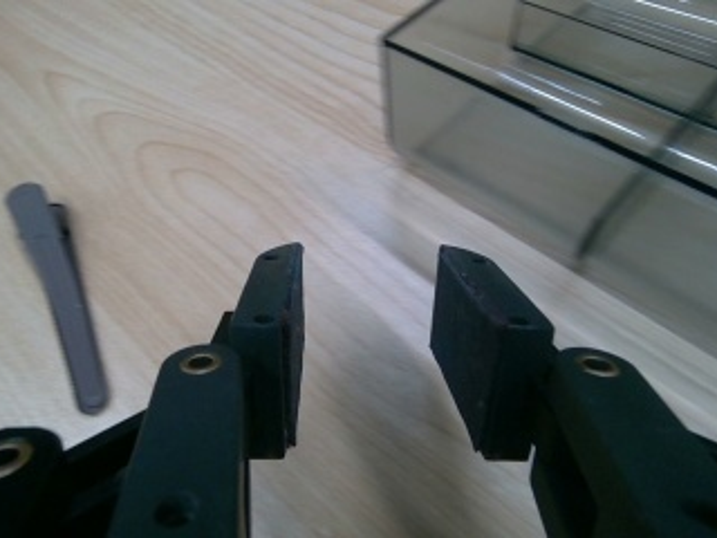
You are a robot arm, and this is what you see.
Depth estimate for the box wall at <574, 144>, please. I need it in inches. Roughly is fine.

The box wall at <574, 144> sits about 4 in away.

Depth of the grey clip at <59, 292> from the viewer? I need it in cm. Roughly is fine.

It's roughly 14 cm from the lens.

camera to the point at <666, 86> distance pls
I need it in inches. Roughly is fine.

The camera is 6 in from the point at <666, 86>.

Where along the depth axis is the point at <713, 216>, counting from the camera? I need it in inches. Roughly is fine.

That's 3 in.

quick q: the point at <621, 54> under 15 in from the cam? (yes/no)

Yes

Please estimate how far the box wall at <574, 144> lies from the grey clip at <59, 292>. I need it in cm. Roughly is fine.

Around 14 cm.

